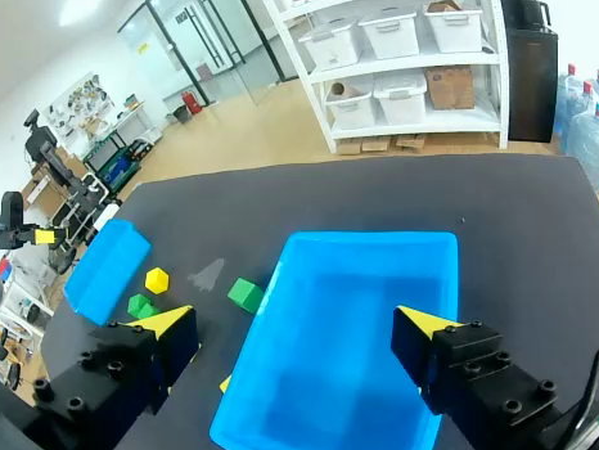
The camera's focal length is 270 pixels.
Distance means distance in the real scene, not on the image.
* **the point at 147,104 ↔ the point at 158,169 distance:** 7.4 ft
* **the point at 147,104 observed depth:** 13.9 ft
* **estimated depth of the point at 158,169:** 10.1 ft
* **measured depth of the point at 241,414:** 0.7 ft
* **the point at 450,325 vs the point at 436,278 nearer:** the point at 450,325
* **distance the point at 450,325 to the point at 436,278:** 0.7 ft
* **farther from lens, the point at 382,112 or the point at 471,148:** the point at 382,112
